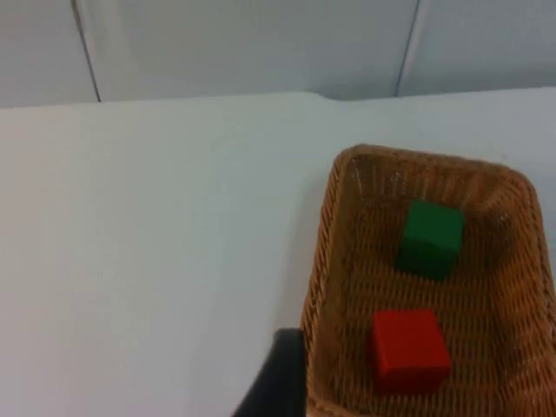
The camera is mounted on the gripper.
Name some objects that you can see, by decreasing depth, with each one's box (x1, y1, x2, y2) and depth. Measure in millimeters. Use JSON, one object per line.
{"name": "brown wicker basket", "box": [301, 145, 556, 417], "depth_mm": 482}
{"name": "green cube", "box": [396, 200, 464, 281], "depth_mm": 470}
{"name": "red cube", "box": [367, 309, 451, 394], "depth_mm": 400}

